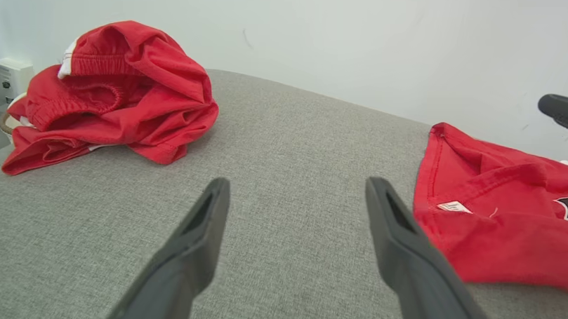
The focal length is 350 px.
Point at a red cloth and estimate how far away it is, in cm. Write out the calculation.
Location: (126, 94)
Edges: (102, 27), (110, 144)
Apparent size = √((110 - 102)² + (144 - 27)²) = 117 px
True size ≈ 9.2 cm
Depth = focal length × true size / apparent size = 350 × 9.2 / 117 = 27.5 cm
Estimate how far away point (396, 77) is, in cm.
64.1
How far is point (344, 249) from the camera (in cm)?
24.5
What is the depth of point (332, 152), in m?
0.34
